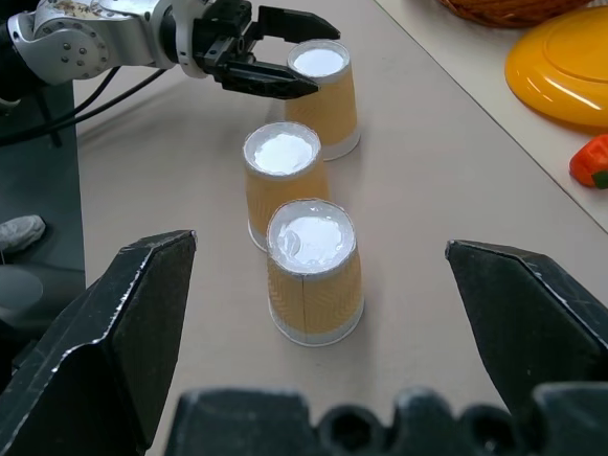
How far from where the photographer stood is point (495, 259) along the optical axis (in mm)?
83

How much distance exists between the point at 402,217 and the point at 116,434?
30.1cm

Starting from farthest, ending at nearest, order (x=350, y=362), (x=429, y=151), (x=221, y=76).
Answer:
(x=429, y=151), (x=221, y=76), (x=350, y=362)

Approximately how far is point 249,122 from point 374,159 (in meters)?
0.131

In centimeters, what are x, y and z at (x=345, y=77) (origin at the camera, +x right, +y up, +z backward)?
(3.4, 12.2, -33.3)

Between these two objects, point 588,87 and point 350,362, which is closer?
point 350,362

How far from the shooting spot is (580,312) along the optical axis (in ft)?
0.212

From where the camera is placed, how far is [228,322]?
11.51 inches

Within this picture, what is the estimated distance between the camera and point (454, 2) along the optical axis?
1.595ft

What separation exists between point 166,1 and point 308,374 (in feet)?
1.003

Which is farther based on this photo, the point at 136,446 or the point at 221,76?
the point at 221,76

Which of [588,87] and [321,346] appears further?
[588,87]

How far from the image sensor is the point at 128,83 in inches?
17.95

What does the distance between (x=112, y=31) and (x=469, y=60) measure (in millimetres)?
368

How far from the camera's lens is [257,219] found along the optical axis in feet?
0.996

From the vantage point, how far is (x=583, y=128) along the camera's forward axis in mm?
380

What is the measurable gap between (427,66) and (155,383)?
472 millimetres

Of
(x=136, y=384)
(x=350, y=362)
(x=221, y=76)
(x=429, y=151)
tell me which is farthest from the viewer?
(x=429, y=151)

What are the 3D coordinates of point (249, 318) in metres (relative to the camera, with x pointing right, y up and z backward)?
(-0.039, -0.064, -0.294)

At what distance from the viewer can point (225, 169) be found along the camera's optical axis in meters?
0.377

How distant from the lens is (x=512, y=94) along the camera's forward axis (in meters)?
0.422

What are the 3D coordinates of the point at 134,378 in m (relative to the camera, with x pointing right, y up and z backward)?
(-0.026, -0.023, -0.064)

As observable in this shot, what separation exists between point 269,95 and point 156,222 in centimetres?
14.1
